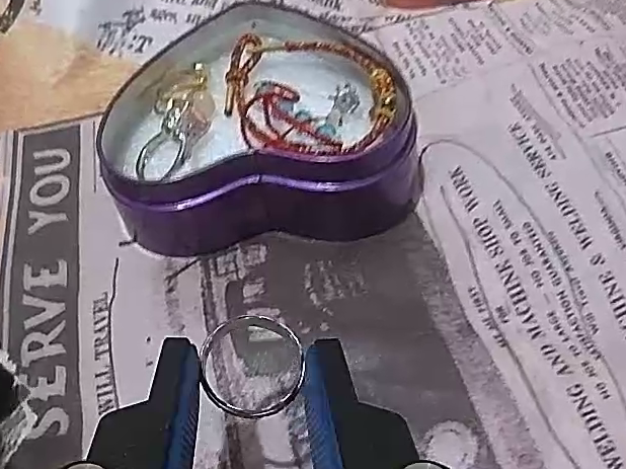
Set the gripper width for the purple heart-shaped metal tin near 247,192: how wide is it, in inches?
About 3.9 in, judging by the image.
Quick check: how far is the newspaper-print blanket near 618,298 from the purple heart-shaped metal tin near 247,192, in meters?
About 0.117 m.
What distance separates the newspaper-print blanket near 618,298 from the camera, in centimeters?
15.9 cm, roughly.
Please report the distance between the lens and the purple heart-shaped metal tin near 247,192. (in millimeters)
Roughly 185 mm from the viewpoint.
